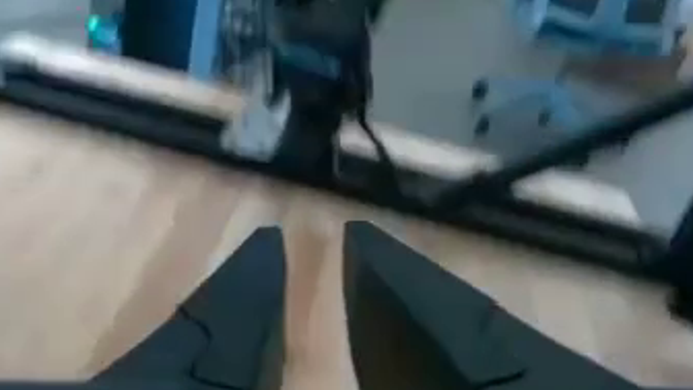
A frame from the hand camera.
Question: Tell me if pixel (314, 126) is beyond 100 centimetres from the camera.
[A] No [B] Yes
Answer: [A] No

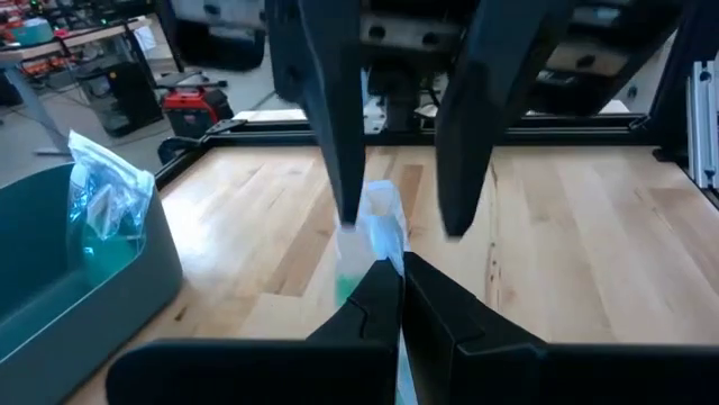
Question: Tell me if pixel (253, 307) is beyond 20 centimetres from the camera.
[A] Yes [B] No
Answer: [A] Yes

